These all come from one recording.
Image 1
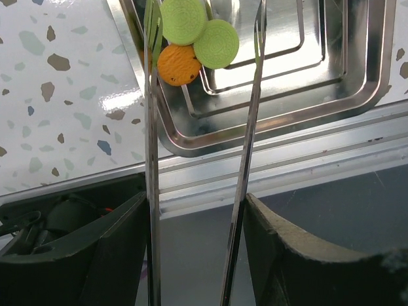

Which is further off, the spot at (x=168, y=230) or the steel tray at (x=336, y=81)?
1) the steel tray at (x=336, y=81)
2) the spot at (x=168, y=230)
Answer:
2) the spot at (x=168, y=230)
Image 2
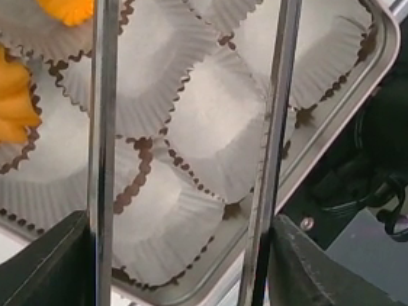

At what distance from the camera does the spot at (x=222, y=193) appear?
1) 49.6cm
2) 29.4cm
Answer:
2) 29.4cm
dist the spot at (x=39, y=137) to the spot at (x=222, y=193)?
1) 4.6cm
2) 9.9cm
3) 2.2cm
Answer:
2) 9.9cm
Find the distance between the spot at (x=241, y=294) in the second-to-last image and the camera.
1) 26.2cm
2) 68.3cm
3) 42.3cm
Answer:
3) 42.3cm
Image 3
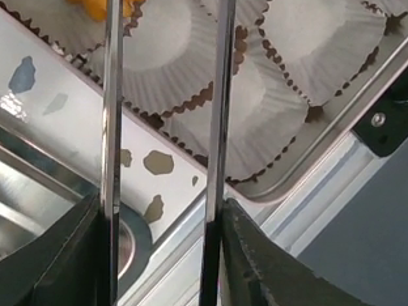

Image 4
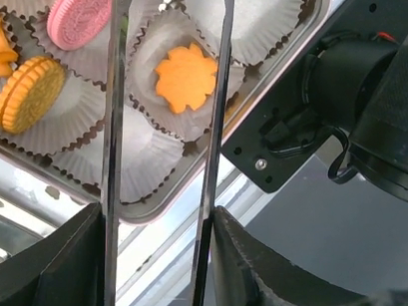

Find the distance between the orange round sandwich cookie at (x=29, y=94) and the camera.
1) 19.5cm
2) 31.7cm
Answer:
1) 19.5cm
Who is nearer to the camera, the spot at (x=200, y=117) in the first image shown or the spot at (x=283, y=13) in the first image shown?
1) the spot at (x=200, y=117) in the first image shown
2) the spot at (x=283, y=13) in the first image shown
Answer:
2) the spot at (x=283, y=13) in the first image shown
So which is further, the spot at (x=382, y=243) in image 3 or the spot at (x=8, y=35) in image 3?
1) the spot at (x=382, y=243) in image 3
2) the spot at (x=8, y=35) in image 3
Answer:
1) the spot at (x=382, y=243) in image 3
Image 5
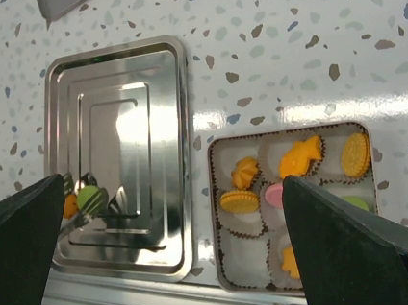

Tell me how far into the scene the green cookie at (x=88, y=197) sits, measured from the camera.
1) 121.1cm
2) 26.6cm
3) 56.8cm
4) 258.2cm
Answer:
3) 56.8cm
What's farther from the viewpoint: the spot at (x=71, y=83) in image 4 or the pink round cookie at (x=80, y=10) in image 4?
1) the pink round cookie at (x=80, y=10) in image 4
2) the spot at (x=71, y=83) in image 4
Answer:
2) the spot at (x=71, y=83) in image 4
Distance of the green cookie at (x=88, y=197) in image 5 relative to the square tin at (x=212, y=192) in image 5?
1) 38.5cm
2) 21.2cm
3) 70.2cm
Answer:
2) 21.2cm
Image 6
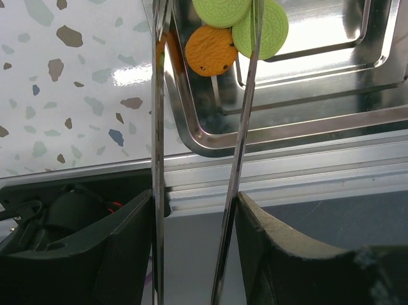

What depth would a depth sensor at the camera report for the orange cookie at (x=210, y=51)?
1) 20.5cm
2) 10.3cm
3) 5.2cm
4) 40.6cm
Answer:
1) 20.5cm
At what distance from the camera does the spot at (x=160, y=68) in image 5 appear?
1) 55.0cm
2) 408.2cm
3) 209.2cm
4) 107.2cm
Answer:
1) 55.0cm
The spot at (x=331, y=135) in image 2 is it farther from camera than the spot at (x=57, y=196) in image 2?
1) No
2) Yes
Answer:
2) Yes
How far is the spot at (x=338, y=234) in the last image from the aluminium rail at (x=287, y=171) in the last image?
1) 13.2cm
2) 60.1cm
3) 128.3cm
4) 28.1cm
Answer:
1) 13.2cm
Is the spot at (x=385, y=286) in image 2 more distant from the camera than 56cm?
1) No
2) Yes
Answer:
1) No
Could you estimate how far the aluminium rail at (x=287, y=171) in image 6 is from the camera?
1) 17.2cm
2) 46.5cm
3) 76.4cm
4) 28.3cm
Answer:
4) 28.3cm
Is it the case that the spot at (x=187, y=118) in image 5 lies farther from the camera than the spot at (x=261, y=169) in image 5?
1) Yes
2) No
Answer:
1) Yes
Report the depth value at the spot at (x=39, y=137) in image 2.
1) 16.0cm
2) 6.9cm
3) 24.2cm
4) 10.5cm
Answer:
3) 24.2cm
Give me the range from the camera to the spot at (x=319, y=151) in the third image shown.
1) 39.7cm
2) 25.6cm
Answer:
2) 25.6cm
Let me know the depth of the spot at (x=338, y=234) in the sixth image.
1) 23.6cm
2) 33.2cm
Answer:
2) 33.2cm
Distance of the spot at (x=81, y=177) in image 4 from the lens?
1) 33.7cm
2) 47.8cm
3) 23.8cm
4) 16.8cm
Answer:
3) 23.8cm
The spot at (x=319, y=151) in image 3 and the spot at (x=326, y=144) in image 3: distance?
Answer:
0.5cm
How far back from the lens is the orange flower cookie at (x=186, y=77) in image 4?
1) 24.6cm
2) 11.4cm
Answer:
1) 24.6cm
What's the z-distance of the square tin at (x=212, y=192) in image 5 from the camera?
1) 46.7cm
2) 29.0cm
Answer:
1) 46.7cm
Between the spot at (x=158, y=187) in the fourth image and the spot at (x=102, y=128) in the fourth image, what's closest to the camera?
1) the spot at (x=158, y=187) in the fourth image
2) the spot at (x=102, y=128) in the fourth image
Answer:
2) the spot at (x=102, y=128) in the fourth image
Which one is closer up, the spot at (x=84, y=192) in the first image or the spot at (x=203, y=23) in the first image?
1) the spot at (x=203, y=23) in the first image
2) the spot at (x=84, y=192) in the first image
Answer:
1) the spot at (x=203, y=23) in the first image
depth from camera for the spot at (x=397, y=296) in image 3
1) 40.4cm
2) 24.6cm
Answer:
1) 40.4cm
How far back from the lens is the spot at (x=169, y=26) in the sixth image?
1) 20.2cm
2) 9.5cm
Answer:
1) 20.2cm
